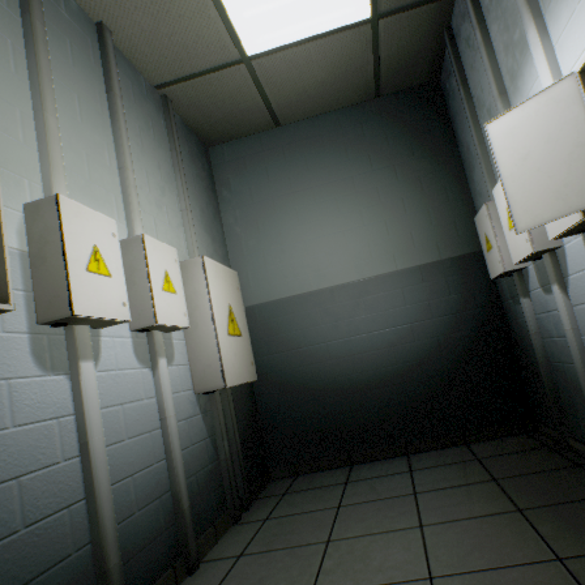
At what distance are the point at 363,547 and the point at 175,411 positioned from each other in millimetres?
1285

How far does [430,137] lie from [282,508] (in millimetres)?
3409

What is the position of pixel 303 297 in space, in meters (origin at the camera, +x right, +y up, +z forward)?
(0.12, -0.05, 3.95)

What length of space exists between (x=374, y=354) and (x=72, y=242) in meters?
2.66

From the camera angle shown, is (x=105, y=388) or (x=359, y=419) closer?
(x=105, y=388)

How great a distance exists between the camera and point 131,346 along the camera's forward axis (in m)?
2.27

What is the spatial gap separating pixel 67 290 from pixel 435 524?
2.05 metres

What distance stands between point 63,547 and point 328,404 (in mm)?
2489

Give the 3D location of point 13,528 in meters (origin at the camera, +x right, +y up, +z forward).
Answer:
(-0.90, -0.77, 1.41)

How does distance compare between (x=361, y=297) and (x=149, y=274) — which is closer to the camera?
(x=149, y=274)

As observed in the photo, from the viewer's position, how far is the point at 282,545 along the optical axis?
2.29 m

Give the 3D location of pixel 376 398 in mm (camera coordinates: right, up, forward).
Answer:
(765, -957, 3672)

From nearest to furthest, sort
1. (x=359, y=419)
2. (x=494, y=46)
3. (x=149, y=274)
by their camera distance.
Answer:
(x=149, y=274), (x=494, y=46), (x=359, y=419)

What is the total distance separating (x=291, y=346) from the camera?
3911 mm

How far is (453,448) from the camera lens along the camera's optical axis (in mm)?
3395

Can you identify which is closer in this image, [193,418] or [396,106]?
[193,418]

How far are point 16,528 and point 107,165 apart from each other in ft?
6.05

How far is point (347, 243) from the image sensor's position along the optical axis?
154 inches

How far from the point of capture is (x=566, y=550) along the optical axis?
1.57 m

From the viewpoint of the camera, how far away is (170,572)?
2.07m

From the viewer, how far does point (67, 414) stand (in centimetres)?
174

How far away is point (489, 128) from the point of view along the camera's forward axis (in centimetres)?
176

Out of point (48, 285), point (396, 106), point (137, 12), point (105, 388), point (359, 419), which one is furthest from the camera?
point (396, 106)
